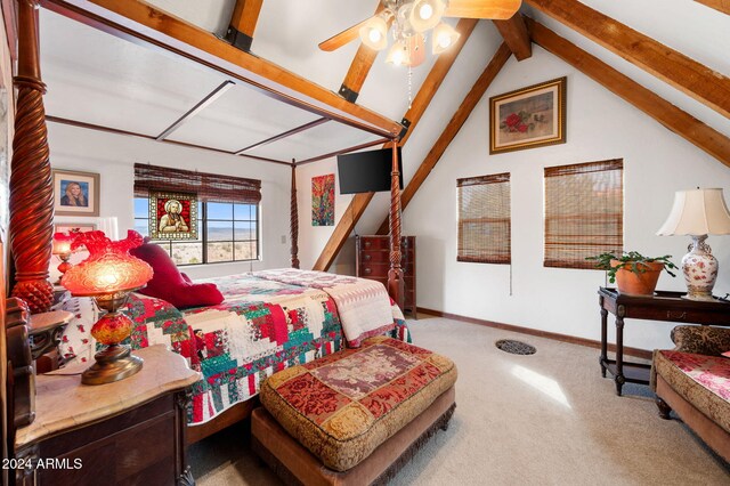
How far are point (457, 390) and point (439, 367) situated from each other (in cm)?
77

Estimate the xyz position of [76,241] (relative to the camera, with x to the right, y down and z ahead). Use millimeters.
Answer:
(-972, -6, 1005)

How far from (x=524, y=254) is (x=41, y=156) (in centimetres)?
408

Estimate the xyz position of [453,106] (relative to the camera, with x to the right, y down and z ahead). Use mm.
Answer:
(1174, -1811, 3955)

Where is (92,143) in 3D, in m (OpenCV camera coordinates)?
(-2.98, -1.09, 3.26)

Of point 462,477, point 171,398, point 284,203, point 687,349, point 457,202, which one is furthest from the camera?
point 284,203

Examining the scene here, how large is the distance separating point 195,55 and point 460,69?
9.56ft

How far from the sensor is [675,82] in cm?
204

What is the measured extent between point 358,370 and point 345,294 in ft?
2.12

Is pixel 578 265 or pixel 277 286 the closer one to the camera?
pixel 277 286

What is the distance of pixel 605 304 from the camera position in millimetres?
2477

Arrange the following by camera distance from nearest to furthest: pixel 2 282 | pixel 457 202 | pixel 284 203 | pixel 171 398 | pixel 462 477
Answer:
pixel 2 282, pixel 171 398, pixel 462 477, pixel 457 202, pixel 284 203

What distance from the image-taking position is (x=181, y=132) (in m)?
3.40

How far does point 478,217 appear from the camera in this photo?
404cm

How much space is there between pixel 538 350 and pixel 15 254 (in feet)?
12.7

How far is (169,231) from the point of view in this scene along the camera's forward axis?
393cm

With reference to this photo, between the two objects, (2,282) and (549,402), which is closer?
(2,282)

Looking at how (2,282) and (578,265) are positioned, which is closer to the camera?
(2,282)

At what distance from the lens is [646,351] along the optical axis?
2.93m

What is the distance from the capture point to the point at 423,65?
10.4ft

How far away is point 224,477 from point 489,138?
165 inches

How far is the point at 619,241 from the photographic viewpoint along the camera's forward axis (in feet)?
10.2

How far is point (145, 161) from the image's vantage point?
3.63 m
